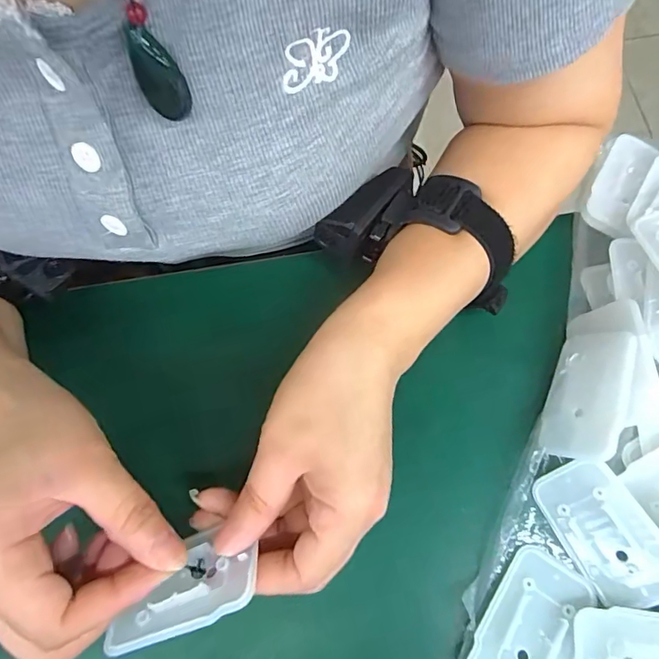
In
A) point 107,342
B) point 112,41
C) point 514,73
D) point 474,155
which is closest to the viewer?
point 112,41

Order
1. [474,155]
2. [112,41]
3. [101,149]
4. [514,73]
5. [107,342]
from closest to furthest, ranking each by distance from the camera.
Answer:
[112,41] < [101,149] < [514,73] < [474,155] < [107,342]

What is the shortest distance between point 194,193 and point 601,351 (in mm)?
213

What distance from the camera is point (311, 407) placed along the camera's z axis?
19.1cm

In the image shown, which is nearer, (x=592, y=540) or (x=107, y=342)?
(x=592, y=540)

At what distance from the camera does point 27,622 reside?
174mm

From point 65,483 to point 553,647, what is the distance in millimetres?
224

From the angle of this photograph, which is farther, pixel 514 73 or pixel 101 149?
pixel 514 73

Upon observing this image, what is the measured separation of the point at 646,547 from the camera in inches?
8.18

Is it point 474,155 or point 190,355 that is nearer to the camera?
point 474,155

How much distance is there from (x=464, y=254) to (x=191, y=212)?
130mm

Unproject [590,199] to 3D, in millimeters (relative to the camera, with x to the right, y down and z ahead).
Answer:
(162, -80, 285)

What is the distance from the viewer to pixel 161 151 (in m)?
0.20

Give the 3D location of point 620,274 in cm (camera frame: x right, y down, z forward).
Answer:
(16.4, -3.1, 25.8)

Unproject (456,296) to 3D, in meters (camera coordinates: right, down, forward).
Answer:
(0.063, -0.016, 0.231)

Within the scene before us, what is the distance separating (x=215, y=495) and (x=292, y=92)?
0.18 m

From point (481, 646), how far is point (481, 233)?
0.20 m

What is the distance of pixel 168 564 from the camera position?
0.20 m

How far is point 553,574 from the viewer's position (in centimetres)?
22.8

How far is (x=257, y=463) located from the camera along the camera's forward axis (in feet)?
0.67

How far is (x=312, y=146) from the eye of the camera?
0.669ft

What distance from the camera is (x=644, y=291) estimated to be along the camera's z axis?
0.801 ft

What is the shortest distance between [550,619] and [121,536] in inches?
7.76
